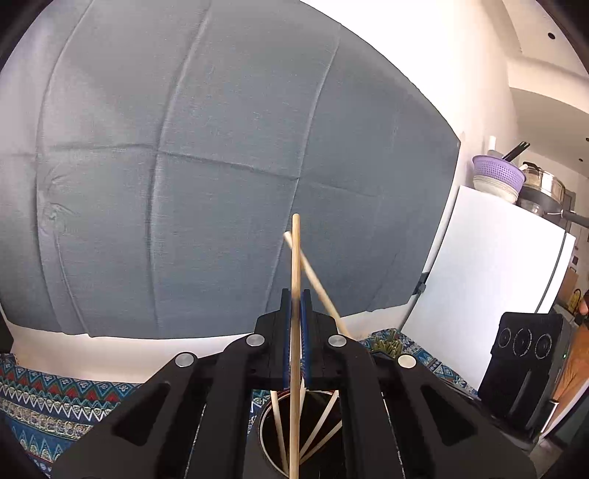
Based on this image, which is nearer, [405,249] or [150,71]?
[150,71]

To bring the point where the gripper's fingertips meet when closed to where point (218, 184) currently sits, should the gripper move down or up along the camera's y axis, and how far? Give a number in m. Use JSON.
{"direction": "up", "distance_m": 0.109}

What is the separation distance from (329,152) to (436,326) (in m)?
0.756

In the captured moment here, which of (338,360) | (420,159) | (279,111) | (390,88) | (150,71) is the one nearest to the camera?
(338,360)

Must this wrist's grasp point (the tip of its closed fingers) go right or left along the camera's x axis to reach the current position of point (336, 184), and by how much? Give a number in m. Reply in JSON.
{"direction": "right", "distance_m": 0.074}

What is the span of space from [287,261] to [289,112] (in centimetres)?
24.0

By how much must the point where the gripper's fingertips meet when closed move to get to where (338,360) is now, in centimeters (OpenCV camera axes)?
(1.6, 0.9, -5.8)

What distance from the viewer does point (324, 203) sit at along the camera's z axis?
379 millimetres

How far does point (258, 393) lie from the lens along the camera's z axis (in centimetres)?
29.8

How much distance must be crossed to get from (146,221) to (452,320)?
918mm

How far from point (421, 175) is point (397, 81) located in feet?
0.821

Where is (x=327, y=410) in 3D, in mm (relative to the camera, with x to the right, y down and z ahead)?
(30, 151, 159)

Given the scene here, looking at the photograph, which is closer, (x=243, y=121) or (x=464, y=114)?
(x=243, y=121)

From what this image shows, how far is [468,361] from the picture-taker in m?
0.549

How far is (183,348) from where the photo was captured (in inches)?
13.81

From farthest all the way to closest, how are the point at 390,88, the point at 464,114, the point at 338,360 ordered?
the point at 464,114
the point at 390,88
the point at 338,360

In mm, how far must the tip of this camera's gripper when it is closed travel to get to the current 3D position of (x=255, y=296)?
270

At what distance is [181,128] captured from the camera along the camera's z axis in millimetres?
229

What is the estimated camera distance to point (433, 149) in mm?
494

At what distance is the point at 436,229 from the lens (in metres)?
0.655

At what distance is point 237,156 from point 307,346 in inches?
10.33

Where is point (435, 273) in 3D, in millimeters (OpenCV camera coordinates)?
(531, 122, 726)

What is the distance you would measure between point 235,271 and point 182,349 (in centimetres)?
19.3

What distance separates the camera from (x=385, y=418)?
43 mm

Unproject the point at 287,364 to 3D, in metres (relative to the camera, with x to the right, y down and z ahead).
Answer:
(-0.002, 0.044, 0.072)

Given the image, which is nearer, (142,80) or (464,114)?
(142,80)

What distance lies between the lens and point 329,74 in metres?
0.288
